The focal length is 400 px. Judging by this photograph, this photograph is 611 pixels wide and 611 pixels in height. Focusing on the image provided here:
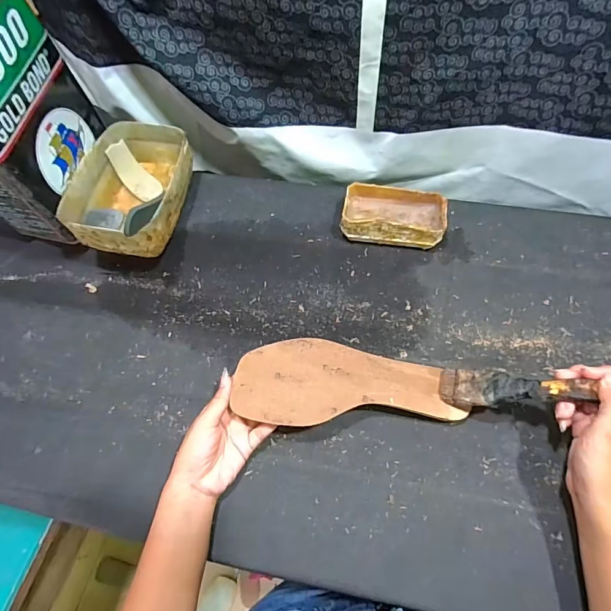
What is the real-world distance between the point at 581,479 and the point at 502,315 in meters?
0.218

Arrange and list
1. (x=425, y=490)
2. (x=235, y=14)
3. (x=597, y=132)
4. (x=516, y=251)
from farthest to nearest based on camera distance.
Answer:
1. (x=597, y=132)
2. (x=235, y=14)
3. (x=516, y=251)
4. (x=425, y=490)

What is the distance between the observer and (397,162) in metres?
0.733

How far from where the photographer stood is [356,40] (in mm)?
544

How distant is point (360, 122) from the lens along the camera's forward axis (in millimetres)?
675

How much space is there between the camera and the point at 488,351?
1.548ft

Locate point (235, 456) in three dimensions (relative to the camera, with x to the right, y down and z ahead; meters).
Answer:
(-0.069, 0.149, 0.390)

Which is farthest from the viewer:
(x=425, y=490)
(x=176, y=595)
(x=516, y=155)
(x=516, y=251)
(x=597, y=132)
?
(x=516, y=155)

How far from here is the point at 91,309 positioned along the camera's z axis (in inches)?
20.03

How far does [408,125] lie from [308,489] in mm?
574

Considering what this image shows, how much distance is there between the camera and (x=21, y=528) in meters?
0.623

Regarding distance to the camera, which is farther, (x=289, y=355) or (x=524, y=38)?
(x=524, y=38)

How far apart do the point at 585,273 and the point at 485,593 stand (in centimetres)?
37.3

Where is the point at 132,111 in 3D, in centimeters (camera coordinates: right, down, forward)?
(-32.7, -36.6, 74.6)

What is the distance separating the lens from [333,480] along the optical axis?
0.394 meters

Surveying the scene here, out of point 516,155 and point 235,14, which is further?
point 516,155

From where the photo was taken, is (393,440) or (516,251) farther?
(516,251)

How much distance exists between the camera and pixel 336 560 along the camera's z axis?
364mm

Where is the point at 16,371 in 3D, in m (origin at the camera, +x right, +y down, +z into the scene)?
(-0.339, 0.077, 0.463)

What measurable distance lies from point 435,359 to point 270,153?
0.492 meters

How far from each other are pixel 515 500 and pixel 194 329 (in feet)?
1.264

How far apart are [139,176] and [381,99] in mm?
385

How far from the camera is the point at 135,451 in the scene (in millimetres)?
415
